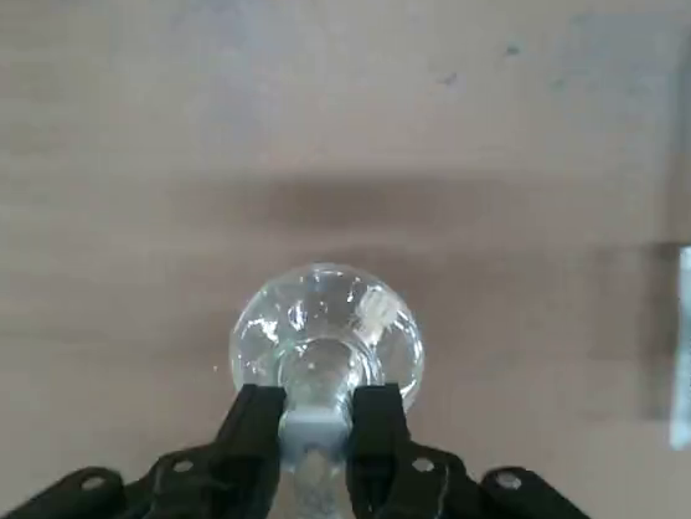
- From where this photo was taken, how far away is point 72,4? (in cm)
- around 24.8 centimetres
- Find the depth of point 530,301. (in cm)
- around 29.8 centimetres
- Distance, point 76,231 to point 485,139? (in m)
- around 0.243 metres
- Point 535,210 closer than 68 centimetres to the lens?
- yes
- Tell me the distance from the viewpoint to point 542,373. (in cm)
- around 31.2 centimetres
